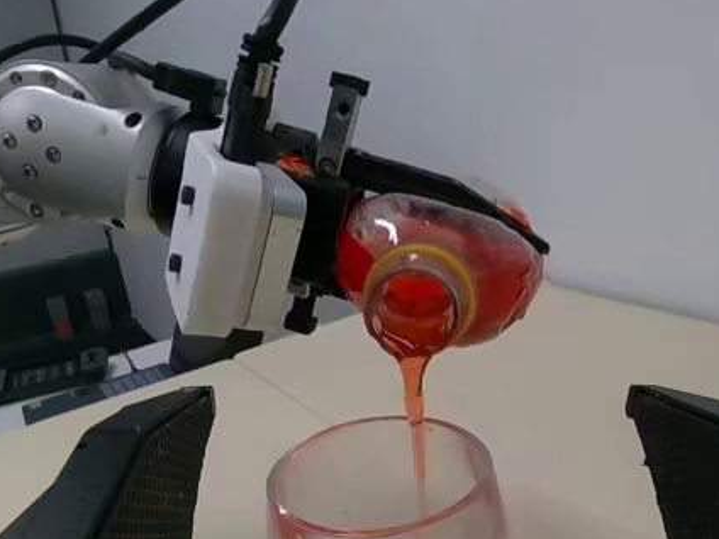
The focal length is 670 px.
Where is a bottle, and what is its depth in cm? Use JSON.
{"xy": [438, 275], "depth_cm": 18.8}
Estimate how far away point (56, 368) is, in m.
1.012
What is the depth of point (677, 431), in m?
0.088
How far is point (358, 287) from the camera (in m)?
0.201
